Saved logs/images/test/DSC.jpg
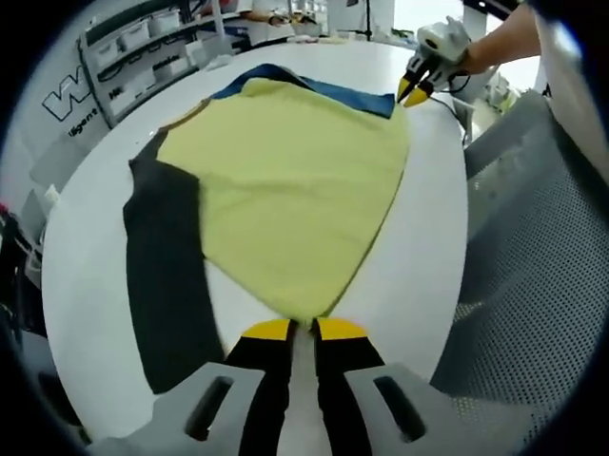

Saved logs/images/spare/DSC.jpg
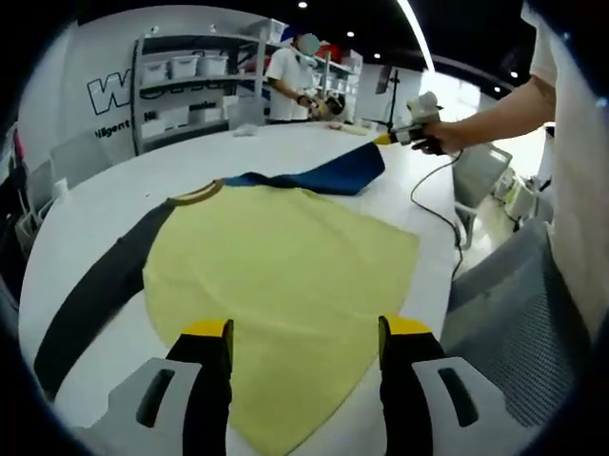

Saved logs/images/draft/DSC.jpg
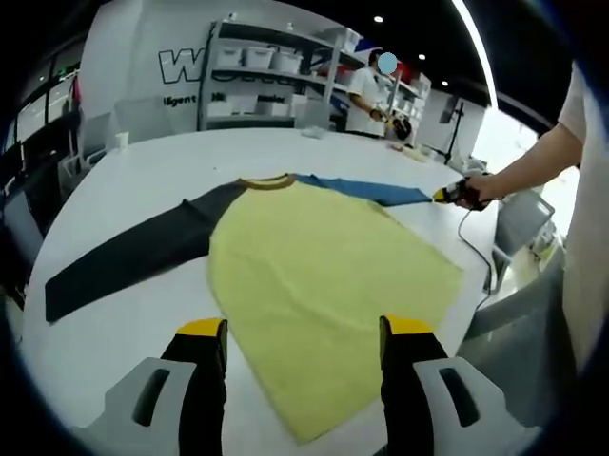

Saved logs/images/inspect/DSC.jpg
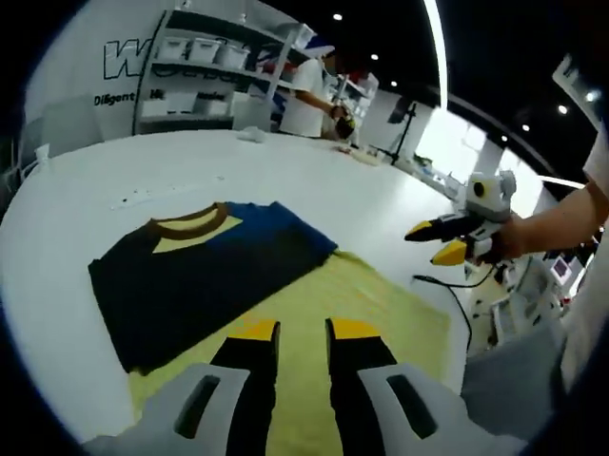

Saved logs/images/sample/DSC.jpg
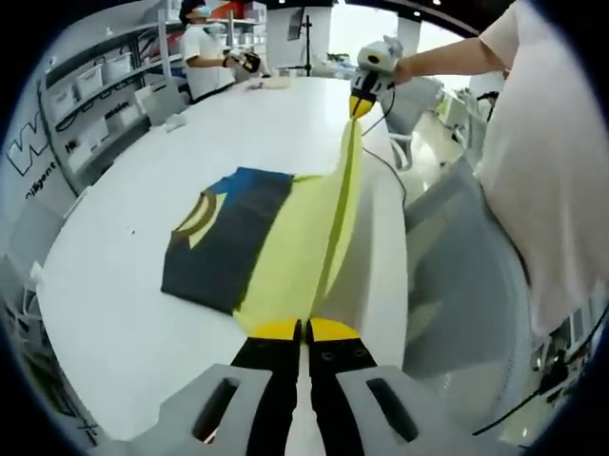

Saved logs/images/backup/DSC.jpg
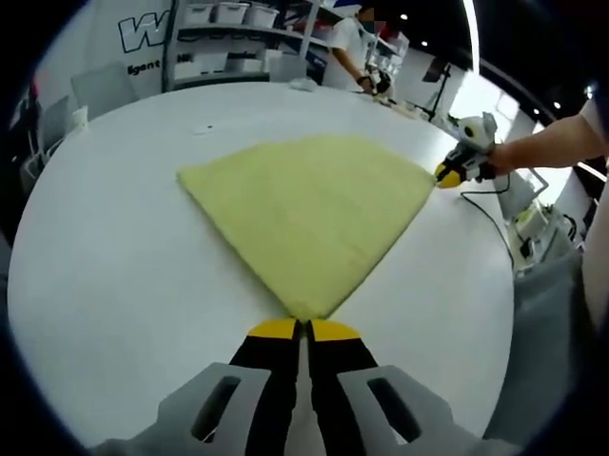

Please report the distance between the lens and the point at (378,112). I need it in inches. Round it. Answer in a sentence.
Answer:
The point at (378,112) lies at roughly 32 in from the camera.
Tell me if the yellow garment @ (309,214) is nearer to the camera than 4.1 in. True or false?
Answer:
False.
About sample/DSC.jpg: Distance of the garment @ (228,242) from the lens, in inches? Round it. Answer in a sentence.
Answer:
The range from the camera to the garment @ (228,242) is 13 in.
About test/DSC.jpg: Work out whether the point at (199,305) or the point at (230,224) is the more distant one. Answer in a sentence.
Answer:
Measured from the camera, the farther of the point at (199,305) and the point at (230,224) is the point at (230,224).
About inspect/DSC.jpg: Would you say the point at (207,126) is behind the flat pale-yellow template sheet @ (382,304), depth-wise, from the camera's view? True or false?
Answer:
True.
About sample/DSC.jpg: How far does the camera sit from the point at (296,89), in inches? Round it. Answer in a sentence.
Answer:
The distance from the camera to the point at (296,89) is 44 in.
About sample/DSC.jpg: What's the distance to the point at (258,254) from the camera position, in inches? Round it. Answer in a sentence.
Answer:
The point at (258,254) appears at a camera distance of 13 in.
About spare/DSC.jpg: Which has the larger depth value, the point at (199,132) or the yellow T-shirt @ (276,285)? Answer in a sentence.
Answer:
Of the point at (199,132) and the yellow T-shirt @ (276,285), the one with the larger depth is the point at (199,132).
